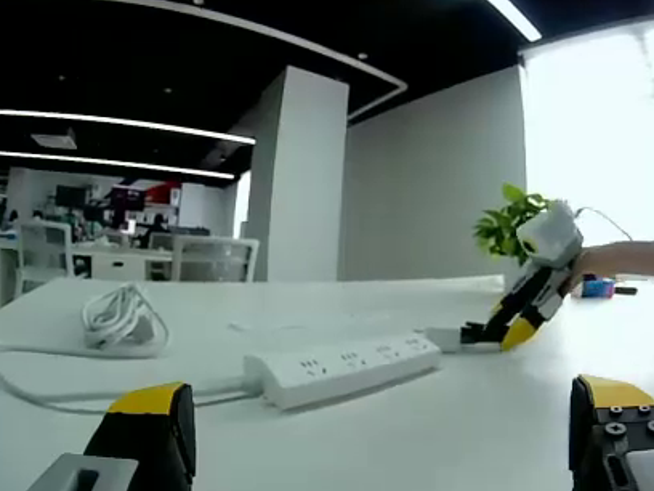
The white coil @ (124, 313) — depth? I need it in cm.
Estimated at 36.7 cm.
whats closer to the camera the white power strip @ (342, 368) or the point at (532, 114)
The nearer one is the white power strip @ (342, 368).
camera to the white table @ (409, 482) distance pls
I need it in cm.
Its depth is about 16.0 cm.
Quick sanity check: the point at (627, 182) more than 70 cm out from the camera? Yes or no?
yes
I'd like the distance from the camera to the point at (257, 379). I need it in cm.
Its depth is about 28.9 cm.
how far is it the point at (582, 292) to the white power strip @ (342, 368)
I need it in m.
Roughly 0.960 m in a straight line.
